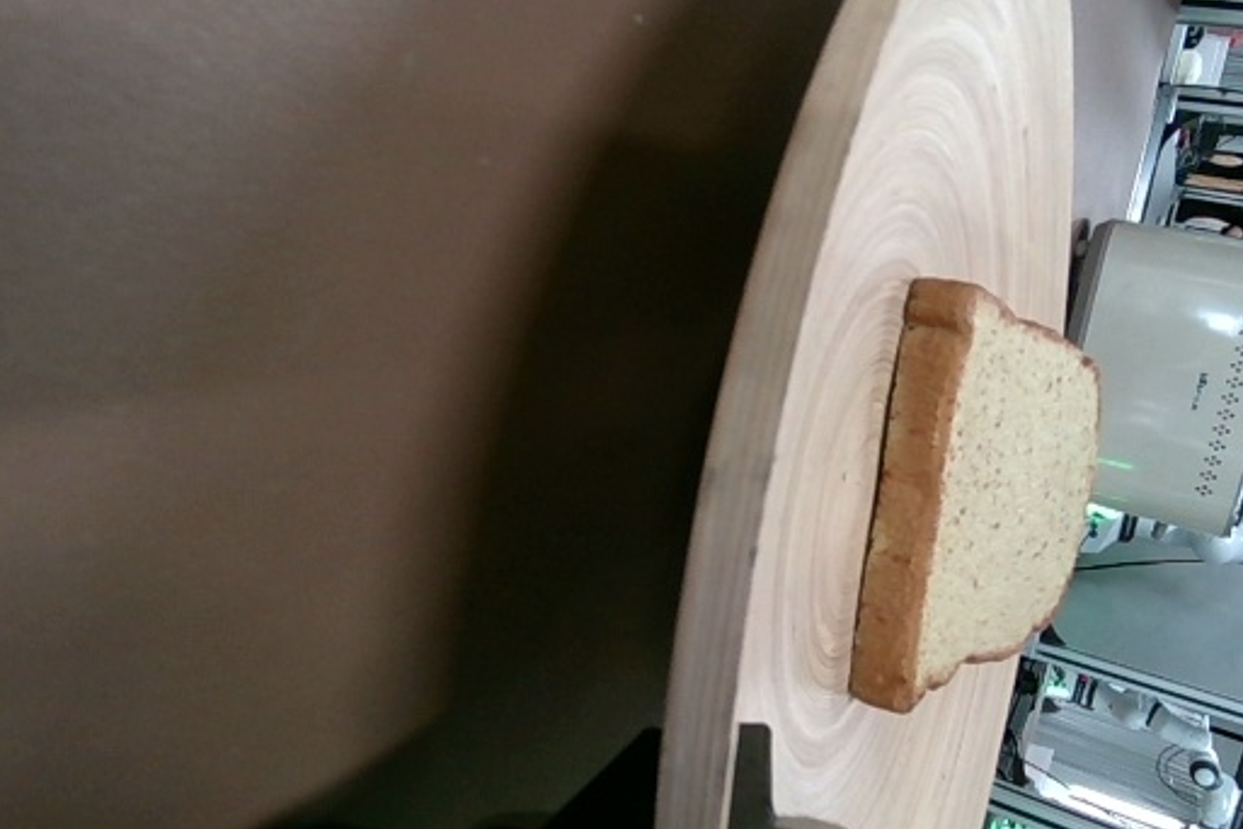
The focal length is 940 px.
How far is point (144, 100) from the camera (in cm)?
7.6
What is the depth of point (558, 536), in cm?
14.8
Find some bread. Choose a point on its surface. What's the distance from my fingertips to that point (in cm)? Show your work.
Where the fingertips would meet: at (692, 777), depth ≈ 16.4 cm
Bread: at (994, 401), depth ≈ 23.3 cm
Ahead = object depth − fingertip depth = 23.3 − 16.4 = 6.9 cm
Right of the fingertips ≈ 7.1 cm
Down from the fingertips ≈ -6.8 cm
Straight-line distance = √(ahead² + right² + down²) = √(6.9² + 7.1² + (-6.8)²) = 12.0 cm
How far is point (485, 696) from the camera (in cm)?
14.0
